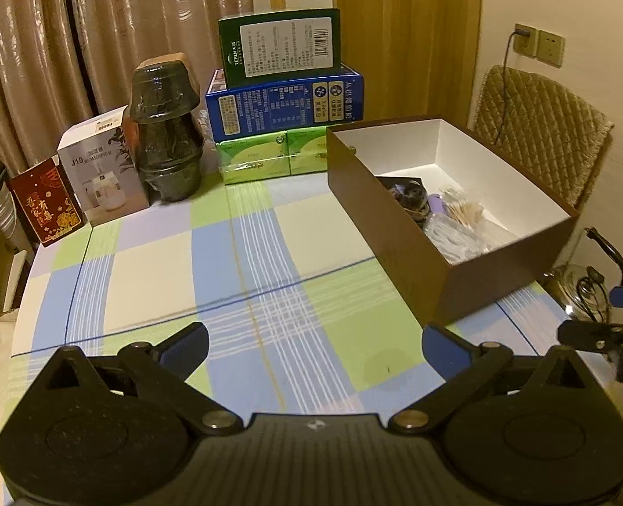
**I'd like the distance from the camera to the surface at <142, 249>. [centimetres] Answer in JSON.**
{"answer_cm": 50.5}

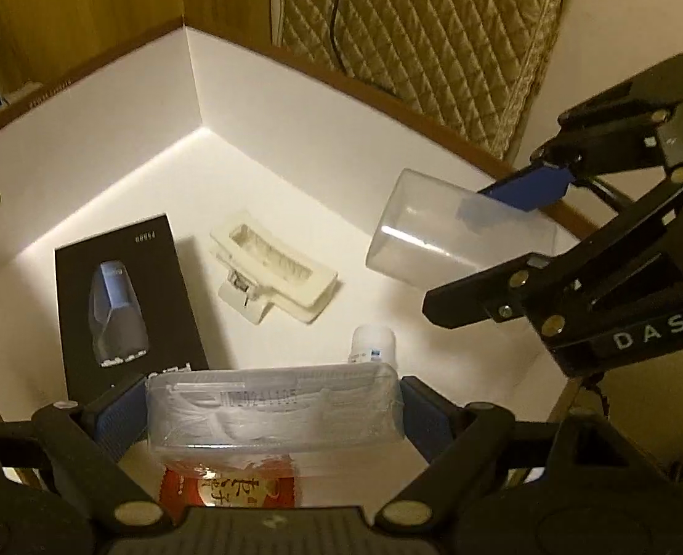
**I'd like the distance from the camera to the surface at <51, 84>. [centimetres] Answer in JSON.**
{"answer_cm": 24.8}

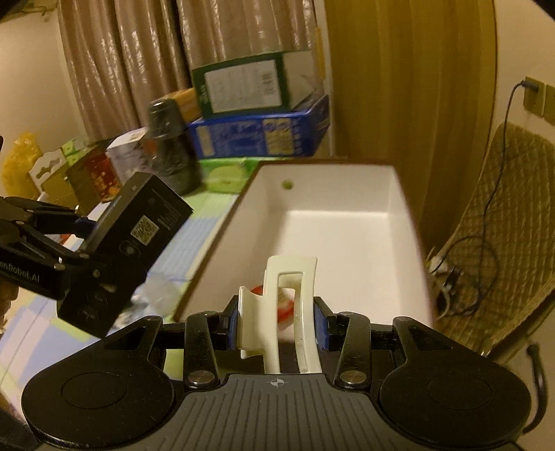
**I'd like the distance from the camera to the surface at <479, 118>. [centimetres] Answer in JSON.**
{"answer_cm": 53.3}

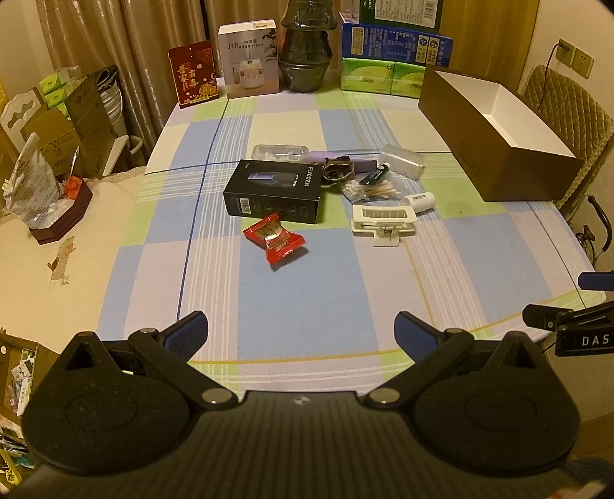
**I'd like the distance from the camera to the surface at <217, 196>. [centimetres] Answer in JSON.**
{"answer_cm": 43.6}

